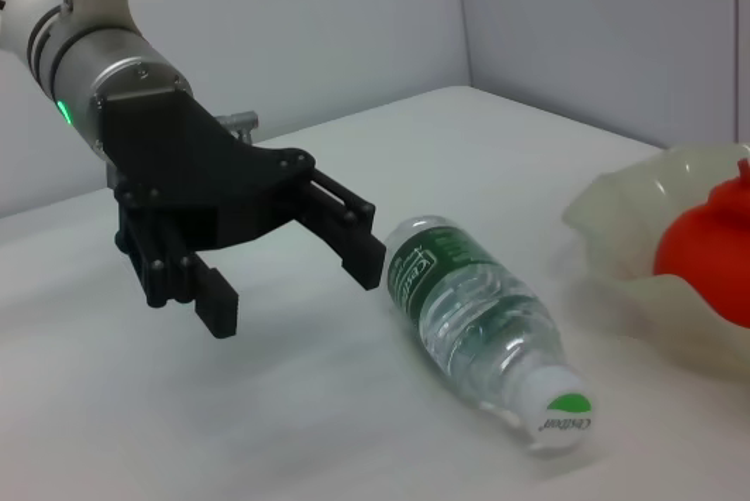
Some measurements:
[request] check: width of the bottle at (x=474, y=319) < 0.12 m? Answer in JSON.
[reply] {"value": true}
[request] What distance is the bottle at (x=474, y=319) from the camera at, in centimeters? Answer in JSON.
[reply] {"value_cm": 41.0}
